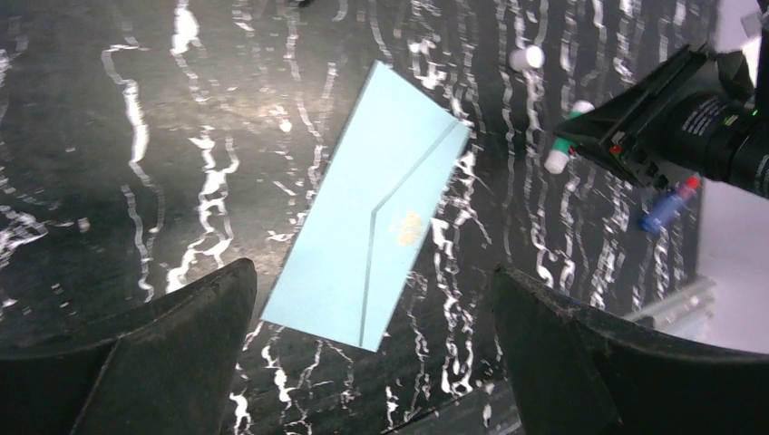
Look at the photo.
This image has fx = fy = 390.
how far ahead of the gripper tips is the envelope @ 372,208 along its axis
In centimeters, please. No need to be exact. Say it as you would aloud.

Thirteen centimetres.

